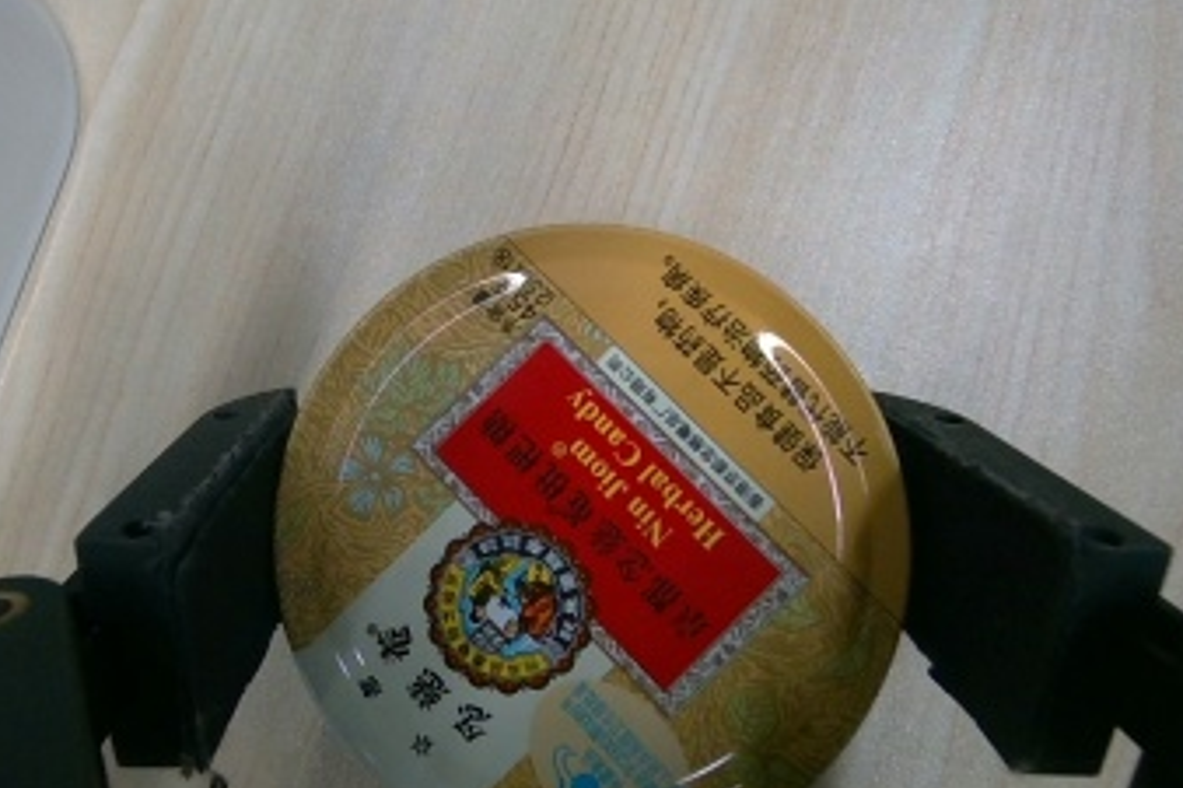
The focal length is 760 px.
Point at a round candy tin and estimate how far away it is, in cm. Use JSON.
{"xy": [593, 537], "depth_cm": 8.4}
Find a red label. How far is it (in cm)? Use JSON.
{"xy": [547, 450], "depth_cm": 8.6}
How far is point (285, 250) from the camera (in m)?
0.114
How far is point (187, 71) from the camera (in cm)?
11.8
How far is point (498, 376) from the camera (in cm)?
8.7
